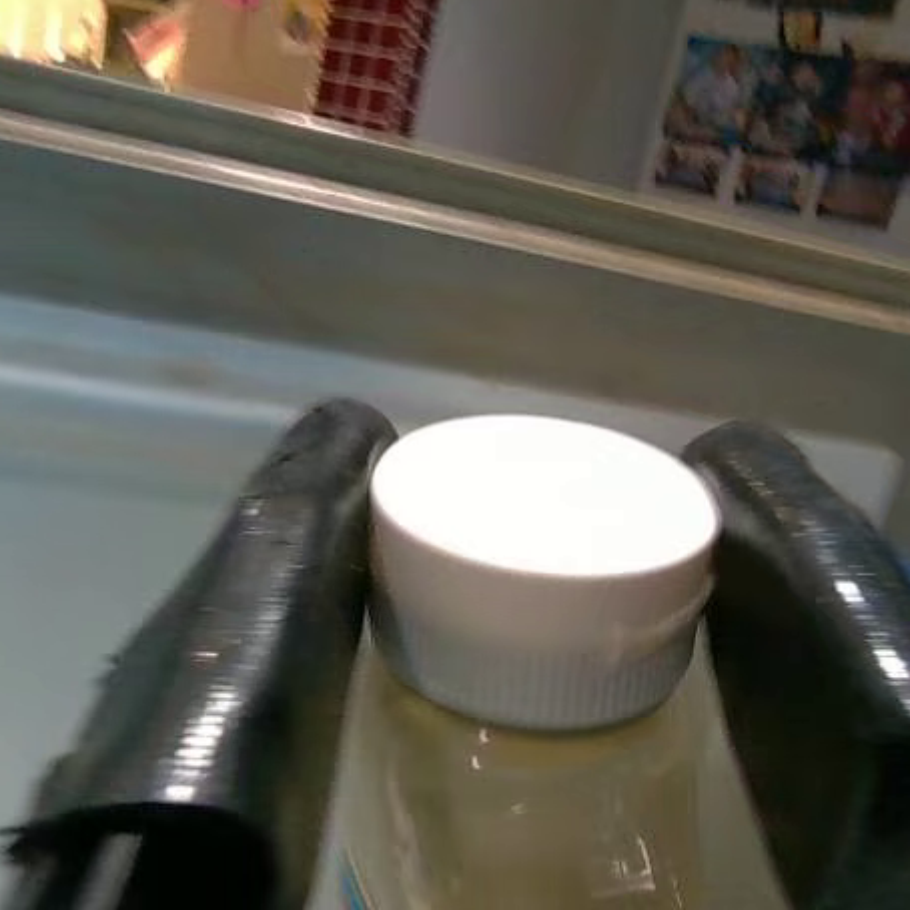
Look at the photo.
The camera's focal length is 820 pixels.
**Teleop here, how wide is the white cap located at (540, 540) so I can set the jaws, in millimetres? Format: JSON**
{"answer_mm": 31}

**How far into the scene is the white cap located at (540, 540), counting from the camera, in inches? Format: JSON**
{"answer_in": 2.9}

